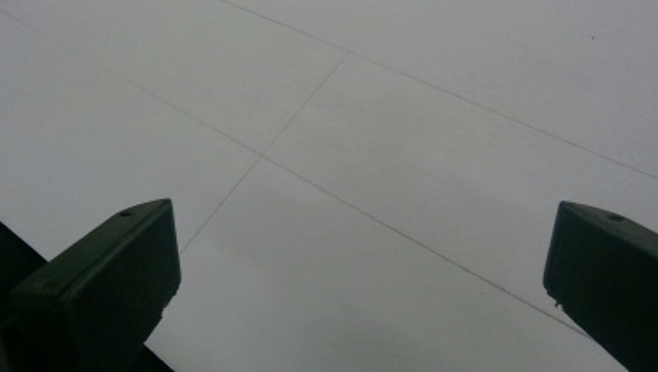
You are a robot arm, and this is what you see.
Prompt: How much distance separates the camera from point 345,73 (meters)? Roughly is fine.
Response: 0.24 meters

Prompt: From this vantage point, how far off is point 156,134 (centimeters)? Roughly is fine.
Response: 23 centimeters

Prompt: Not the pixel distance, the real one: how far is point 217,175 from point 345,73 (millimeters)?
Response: 102 millimeters

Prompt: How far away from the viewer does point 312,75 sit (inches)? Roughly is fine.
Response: 9 inches

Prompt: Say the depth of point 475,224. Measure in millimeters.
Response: 187 millimeters

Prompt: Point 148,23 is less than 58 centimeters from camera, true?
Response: yes

